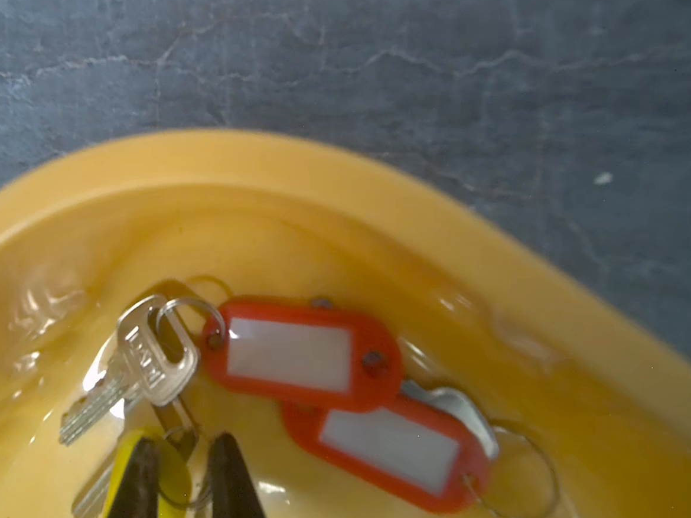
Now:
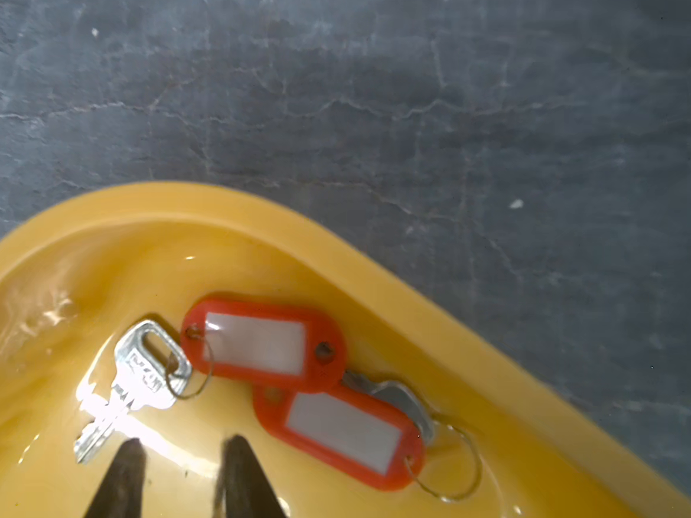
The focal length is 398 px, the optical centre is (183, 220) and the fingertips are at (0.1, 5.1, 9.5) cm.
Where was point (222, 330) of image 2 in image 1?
[247, 339]
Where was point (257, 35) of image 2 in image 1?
out of view
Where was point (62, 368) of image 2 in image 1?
[57, 369]
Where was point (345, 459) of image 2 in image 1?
[392, 477]
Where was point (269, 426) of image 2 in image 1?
[300, 440]
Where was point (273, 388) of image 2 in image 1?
[305, 397]
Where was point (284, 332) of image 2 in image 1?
[321, 333]
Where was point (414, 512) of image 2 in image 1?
out of view
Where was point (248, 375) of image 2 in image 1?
[277, 390]
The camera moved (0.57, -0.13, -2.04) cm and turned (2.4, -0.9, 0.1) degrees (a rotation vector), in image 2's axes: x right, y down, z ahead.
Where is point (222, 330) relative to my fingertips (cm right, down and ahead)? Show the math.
Match in image 1: (247, 339)
Lens distortion: small
With the camera's turn undone = (247, 339) rotated by (-2.4, 0.9, -0.1) degrees = (255, 358)
Shift in x = 255 - 222 = 33 px
Pixels from centre = 255 - 183 = 72 px
Depth = (focal length × move right - pixels from centre × move ahead) / shift = (398 × 0.57 - 72 × (-2.04)) / 33 = (226.86 - (-146.88)) / 33 = 373.74 / 33 = 11.3 cm
Right of the camera ≈ 1.1 cm
Down from the camera ≈ 2.9 cm
Offset = (right, down, depth) - fingertips = (1.1, 2.9, 11.3) - (0.1, 5.1, 9.5) = (1.0, -2.2, 1.8) cm
Is that point where the fingertips would close? no
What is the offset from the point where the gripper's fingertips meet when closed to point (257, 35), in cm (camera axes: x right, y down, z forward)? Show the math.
Match in image 1: out of view, so can't triangulate
Estimated depth ≈ 12.5 cm
Right of the camera ≈ 2.3 cm
Down from the camera ≈ -5.4 cm
Offset = (right, down, depth) - fingertips = (2.3, -5.4, 12.5) - (0.1, 5.1, 9.5) = (2.2, -10.5, 3.0) cm
Is that point where the fingertips would close? no
